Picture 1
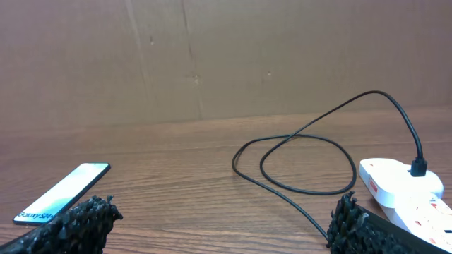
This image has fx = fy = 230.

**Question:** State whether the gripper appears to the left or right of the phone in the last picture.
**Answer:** right

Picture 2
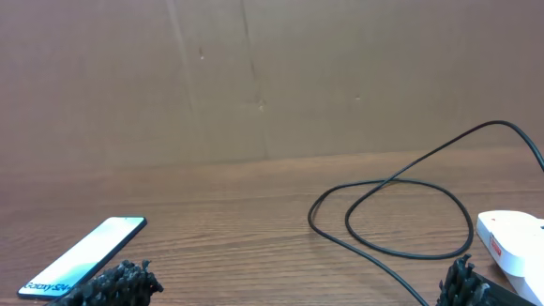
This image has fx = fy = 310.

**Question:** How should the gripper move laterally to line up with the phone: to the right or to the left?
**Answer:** left

